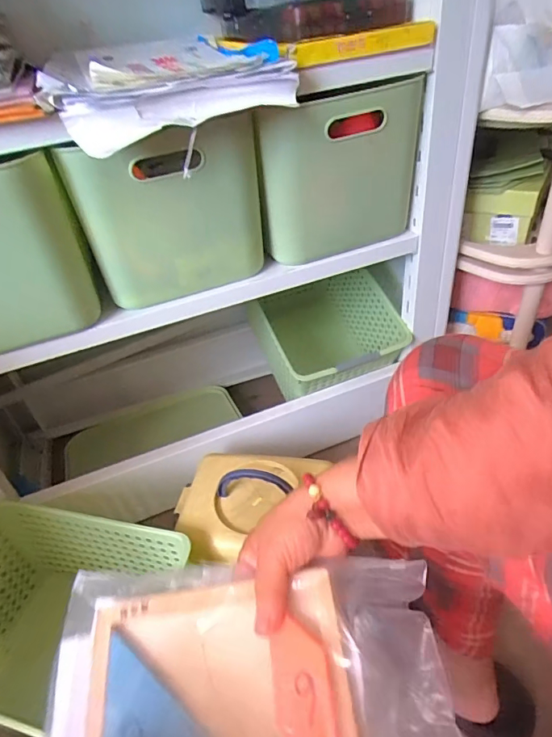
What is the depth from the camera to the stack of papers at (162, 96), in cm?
55.2
